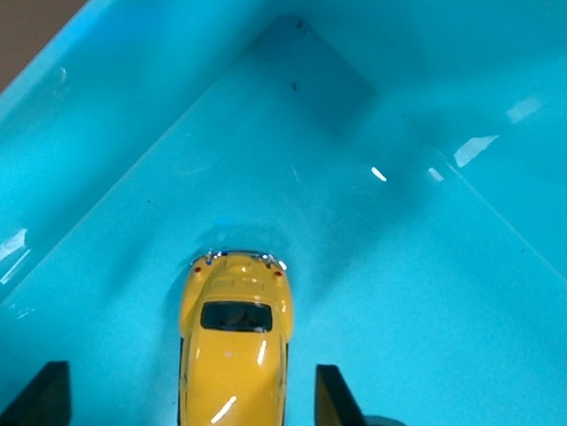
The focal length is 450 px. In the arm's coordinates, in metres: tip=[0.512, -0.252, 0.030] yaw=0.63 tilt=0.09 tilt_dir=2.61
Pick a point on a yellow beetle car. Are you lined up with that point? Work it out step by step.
Yellow beetle car: pixel (232, 380)
Going straight down, the gripper lands at: (197, 373)
Error right in the image ≈ 0.014 m
Error up in the image ≈ -0.003 m
Image right, in the arm's axes = (cos(yaw), sin(yaw)) = (cos(0.63), sin(0.63)) = (0.808, 0.589)
Image up, in the arm's axes = (-sin(yaw), cos(yaw)) = (-0.589, 0.808)
Move = error right · image right + error up · image up = 0.014 · (0.808, 0.589) + (-0.003) · (-0.589, 0.808) = (0.013, 0.006) m
New position = tip + move = (0.512, -0.252) + (0.013, 0.006) = (0.525, -0.246) m
Length of the move = √(0.013² + 0.006²) = 0.014 m
Lined up (within 0.02 m)? 0.014 < 0.02, so yes
